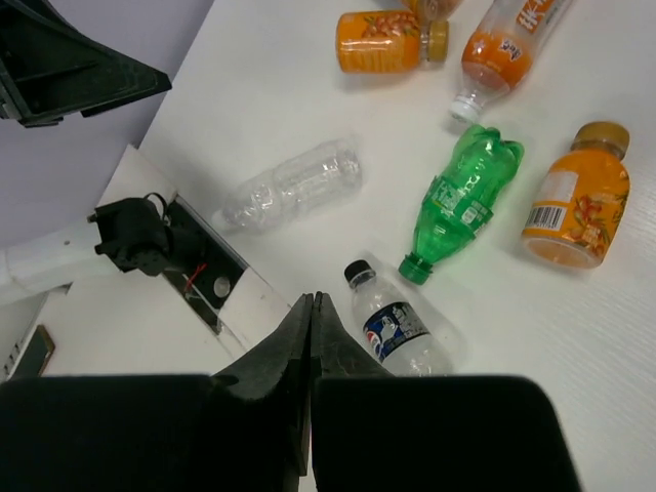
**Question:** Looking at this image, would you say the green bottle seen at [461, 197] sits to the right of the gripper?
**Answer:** yes

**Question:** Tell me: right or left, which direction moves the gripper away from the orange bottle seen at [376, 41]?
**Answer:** left

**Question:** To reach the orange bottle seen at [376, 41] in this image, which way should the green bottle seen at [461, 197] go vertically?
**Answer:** up

